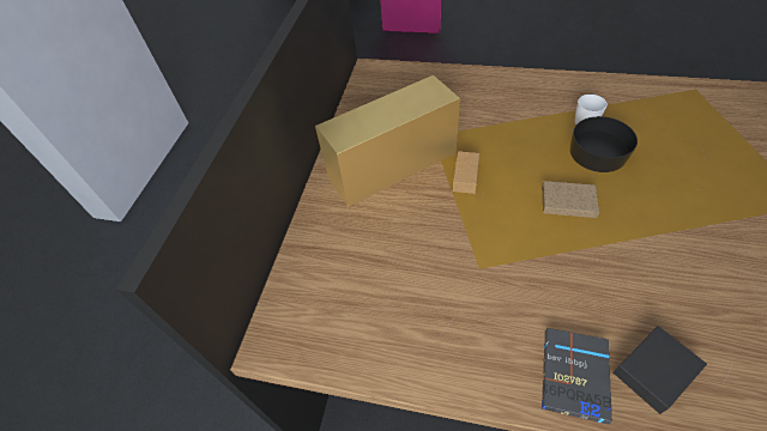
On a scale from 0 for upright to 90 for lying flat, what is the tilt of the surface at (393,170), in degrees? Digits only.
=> 0
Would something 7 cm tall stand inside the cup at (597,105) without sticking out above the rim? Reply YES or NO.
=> NO
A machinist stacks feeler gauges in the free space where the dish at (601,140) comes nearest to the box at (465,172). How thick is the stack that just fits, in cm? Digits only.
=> 16
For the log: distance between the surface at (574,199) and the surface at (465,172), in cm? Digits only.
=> 18
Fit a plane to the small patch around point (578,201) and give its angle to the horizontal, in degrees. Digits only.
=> 0
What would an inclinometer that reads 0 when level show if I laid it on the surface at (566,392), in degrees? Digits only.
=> 0
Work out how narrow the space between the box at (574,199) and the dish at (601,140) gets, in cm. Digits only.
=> 4
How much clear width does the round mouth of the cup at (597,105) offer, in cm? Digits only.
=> 5
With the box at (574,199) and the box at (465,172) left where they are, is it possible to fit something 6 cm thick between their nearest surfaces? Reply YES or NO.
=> YES
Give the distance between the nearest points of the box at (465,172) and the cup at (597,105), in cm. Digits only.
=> 21
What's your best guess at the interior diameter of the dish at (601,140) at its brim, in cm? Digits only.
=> 10
